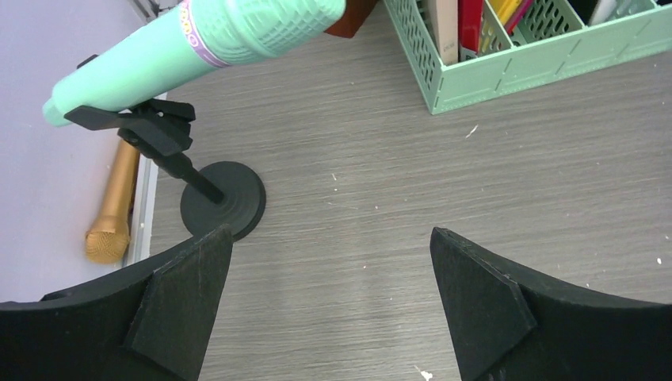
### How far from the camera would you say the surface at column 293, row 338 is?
378 mm

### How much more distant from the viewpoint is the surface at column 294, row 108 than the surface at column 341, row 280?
88 mm

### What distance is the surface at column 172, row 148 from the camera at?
265 mm

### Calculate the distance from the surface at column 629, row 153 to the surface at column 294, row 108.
424 mm

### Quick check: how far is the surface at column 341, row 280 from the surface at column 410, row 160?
172 mm

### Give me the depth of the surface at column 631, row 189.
392 mm

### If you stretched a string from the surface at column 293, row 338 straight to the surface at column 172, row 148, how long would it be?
240 mm

